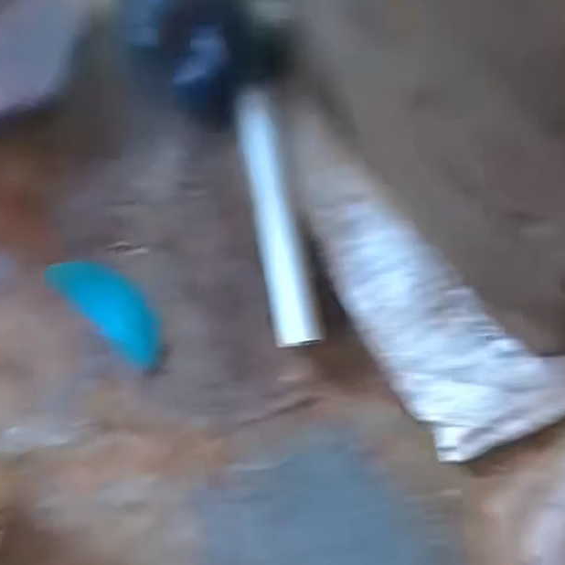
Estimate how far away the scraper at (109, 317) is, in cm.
55.5
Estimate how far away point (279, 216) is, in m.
0.551
